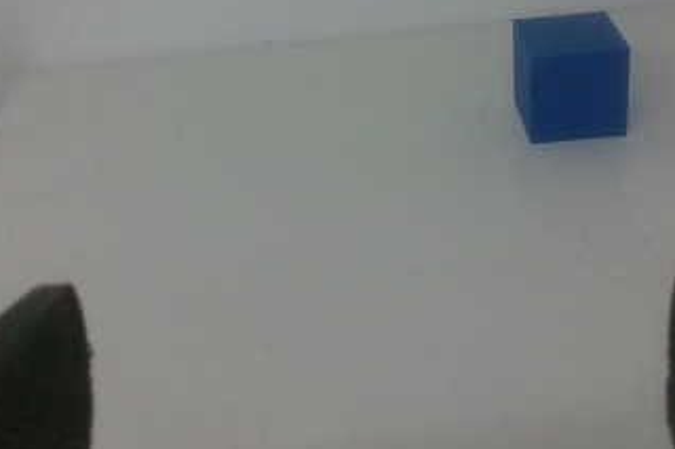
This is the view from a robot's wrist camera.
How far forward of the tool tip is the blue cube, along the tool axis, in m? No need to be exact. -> Roughly 0.36 meters
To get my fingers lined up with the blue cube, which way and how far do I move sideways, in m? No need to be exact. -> Right 0.11 meters
